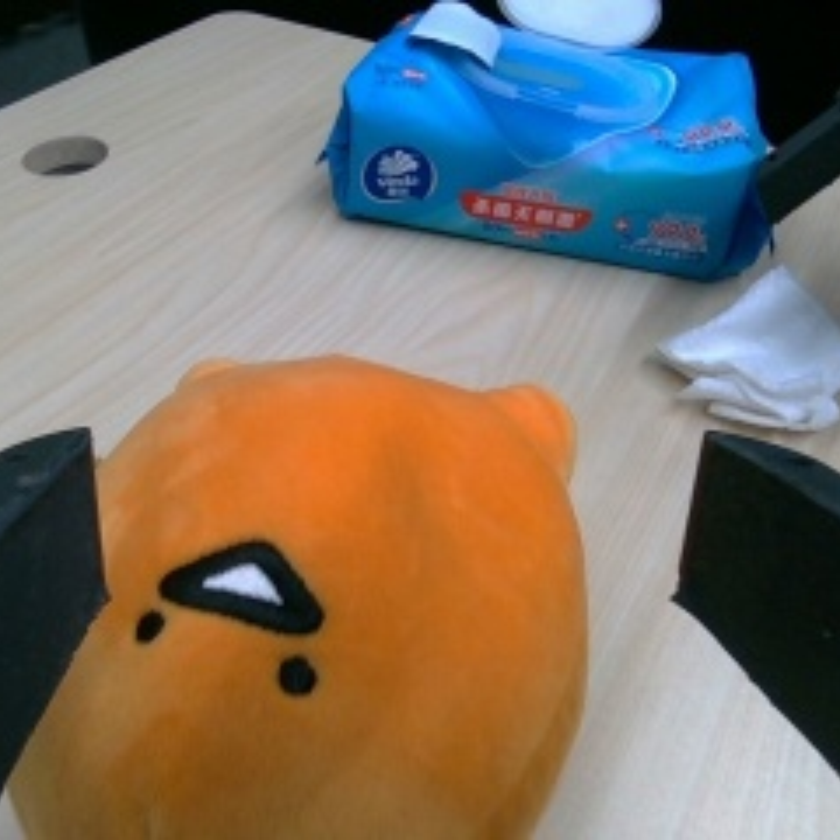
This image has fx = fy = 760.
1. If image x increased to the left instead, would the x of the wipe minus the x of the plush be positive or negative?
negative
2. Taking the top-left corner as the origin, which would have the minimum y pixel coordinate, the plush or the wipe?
the wipe
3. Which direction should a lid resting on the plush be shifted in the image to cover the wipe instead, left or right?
right
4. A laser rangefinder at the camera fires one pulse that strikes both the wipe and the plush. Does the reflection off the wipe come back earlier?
no
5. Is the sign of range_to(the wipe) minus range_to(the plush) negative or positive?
positive
